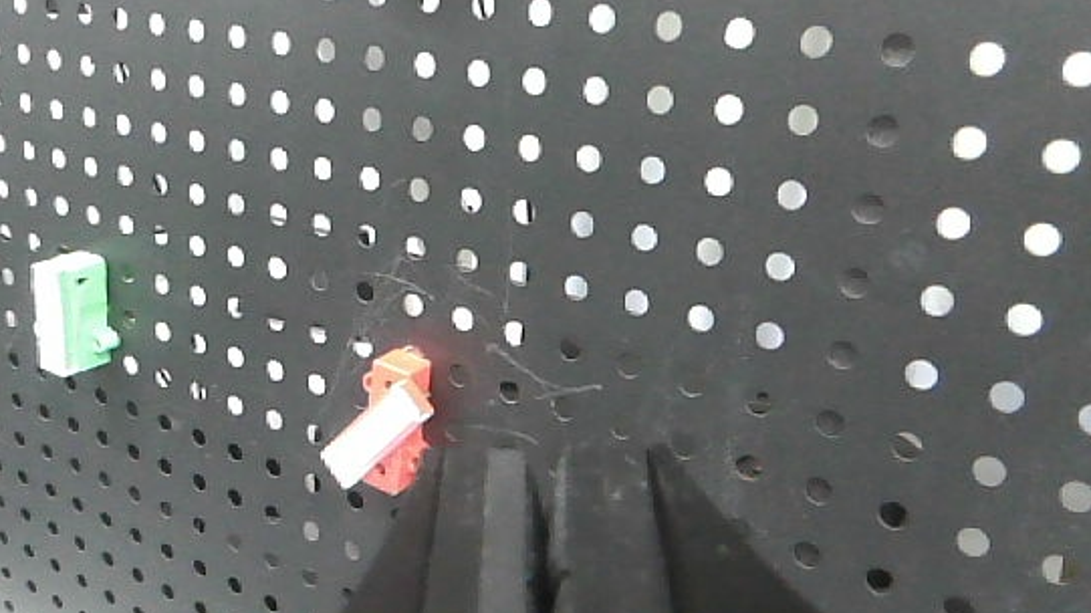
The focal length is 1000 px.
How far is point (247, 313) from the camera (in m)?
0.30
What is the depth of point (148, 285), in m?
0.32
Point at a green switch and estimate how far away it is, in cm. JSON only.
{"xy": [71, 301], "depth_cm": 31.6}
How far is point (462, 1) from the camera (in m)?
0.25
